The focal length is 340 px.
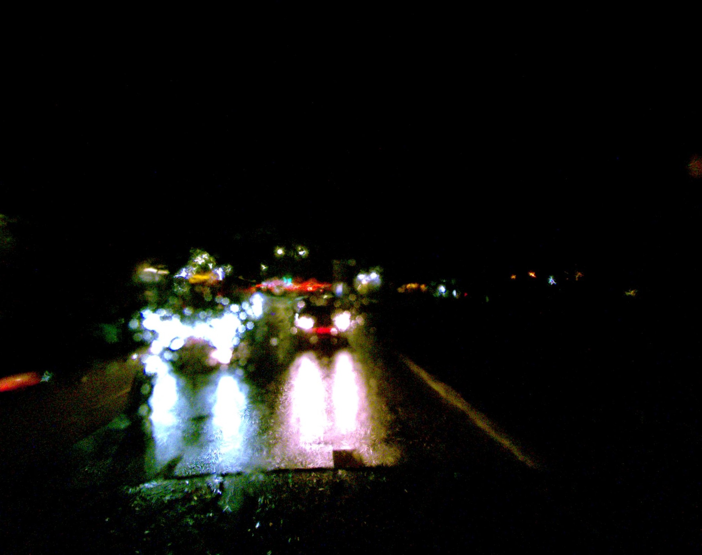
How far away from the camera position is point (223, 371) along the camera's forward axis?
7.45 metres

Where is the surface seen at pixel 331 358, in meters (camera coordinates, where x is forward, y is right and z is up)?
(9.90, -0.61, -2.37)

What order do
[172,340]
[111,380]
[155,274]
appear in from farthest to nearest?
1. [155,274]
2. [172,340]
3. [111,380]

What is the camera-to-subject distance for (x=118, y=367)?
145 inches

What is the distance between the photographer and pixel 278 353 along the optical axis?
951 cm

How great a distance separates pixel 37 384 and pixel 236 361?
6230 millimetres

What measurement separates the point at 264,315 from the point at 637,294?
76.3 feet

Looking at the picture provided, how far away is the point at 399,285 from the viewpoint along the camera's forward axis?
2941 inches

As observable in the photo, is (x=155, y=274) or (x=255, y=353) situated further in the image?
(x=155, y=274)

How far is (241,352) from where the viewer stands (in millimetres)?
9253

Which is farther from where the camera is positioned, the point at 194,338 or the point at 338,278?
the point at 338,278

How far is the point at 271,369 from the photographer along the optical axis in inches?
291

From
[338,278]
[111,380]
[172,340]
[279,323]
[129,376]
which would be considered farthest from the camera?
[338,278]

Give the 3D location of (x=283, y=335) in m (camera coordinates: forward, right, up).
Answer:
(13.30, -2.74, -2.28)

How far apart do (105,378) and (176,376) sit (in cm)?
443

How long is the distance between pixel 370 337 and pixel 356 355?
2.63 m

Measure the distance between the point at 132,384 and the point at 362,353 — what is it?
5.95 metres

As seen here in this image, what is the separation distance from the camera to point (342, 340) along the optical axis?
1019 centimetres

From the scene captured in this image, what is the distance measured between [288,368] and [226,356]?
5.66ft

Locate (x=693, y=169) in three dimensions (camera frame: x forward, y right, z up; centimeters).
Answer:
(304, 281, 89)

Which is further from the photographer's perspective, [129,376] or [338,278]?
[338,278]

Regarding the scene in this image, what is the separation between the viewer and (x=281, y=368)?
761cm

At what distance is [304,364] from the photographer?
792 cm
